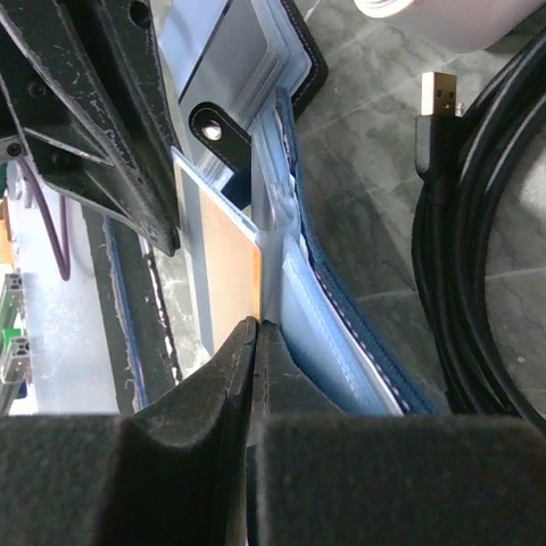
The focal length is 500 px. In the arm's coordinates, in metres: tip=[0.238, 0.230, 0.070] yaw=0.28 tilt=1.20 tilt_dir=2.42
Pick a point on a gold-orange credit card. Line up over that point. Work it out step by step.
Gold-orange credit card: pixel (223, 267)
Going straight down, the gripper lands at: (394, 324)
Gap right in the picture: about -0.012 m
Gap up in the picture: about 0.020 m
Picture right, in the arm's axes = (cos(yaw), sin(yaw)) = (cos(0.28), sin(0.28)) = (0.961, 0.276)
Picture up, in the arm's axes = (-sin(yaw), cos(yaw)) = (-0.276, 0.961)
Move = gap right * picture right + gap up * picture up = -0.012 * (0.961, 0.276) + 0.020 * (-0.276, 0.961) = (-0.017, 0.016) m
New position = tip + move = (0.238, 0.230) + (-0.017, 0.016) = (0.221, 0.246) m
Distance to move = sqrt((-0.017)^2 + 0.016^2) = 0.023 m
Lined up before moving (within 0.02 m)? 0.023 >= 0.02, so no
